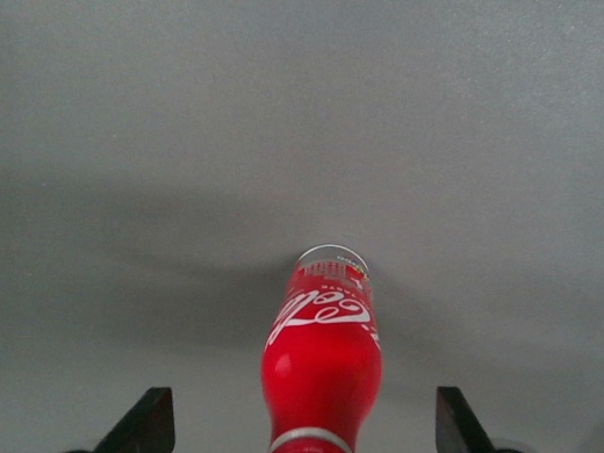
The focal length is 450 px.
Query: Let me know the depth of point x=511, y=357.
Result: Roughly 30.0 centimeters.
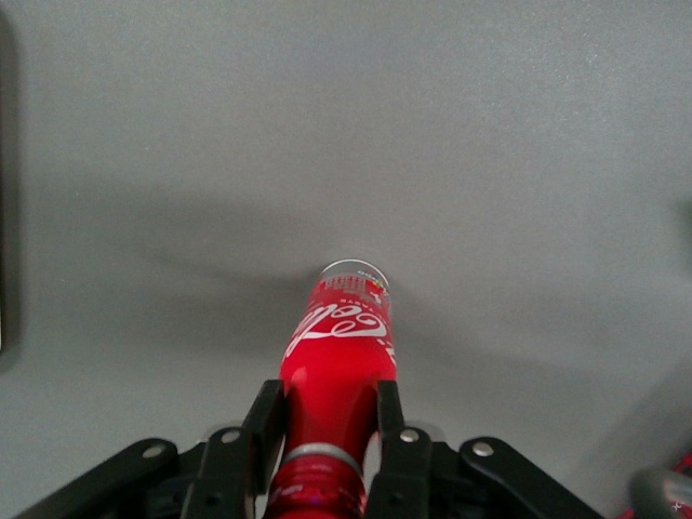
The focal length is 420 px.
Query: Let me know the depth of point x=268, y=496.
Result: Roughly 11.9 centimeters.
